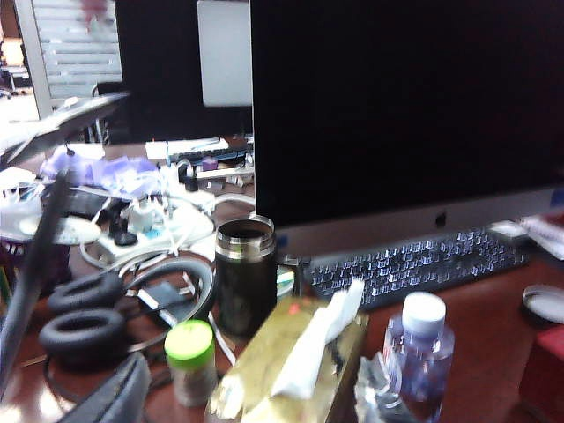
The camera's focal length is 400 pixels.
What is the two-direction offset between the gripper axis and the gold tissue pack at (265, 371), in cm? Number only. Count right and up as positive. [-1.5, -24.0]
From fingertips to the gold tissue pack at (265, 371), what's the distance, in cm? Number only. 29.8
